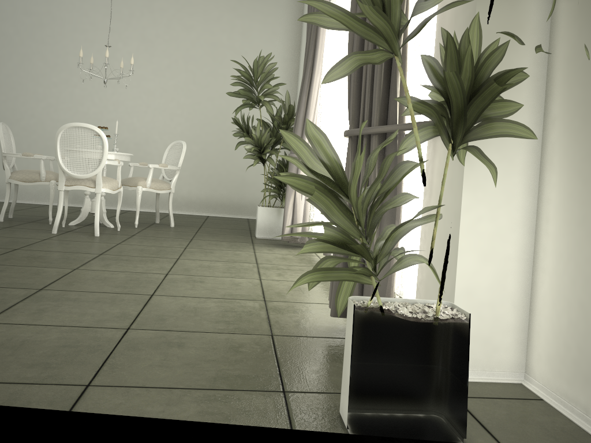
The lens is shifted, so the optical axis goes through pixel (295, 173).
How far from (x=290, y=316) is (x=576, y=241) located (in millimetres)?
1393

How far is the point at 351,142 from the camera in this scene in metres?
2.39

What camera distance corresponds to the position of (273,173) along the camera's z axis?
5788 millimetres

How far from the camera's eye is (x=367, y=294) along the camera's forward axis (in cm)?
227

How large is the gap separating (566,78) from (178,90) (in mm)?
6930

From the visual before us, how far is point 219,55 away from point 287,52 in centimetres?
110

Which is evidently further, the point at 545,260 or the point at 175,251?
the point at 175,251

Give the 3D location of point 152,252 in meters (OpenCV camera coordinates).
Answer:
(-1.18, 0.65, 4.19)

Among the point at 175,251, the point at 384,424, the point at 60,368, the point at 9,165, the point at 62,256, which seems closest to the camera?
the point at 384,424

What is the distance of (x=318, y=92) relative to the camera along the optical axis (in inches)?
187

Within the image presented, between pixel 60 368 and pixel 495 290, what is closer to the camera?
pixel 60 368

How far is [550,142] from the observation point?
74.3 inches

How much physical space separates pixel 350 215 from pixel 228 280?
1.94 meters

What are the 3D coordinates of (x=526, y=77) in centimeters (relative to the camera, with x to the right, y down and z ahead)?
(74, -31, 163)

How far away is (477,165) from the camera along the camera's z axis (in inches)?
75.4

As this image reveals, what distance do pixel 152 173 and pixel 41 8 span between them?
393cm

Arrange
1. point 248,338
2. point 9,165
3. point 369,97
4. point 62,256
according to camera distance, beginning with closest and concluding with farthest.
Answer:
1. point 248,338
2. point 369,97
3. point 62,256
4. point 9,165

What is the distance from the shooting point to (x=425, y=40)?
10.5 ft

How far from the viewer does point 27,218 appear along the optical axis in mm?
5879

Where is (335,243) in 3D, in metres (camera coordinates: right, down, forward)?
(0.12, 0.21, 1.50)

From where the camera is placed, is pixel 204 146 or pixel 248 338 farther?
pixel 204 146

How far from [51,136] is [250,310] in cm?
642

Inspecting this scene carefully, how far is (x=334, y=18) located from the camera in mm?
1680
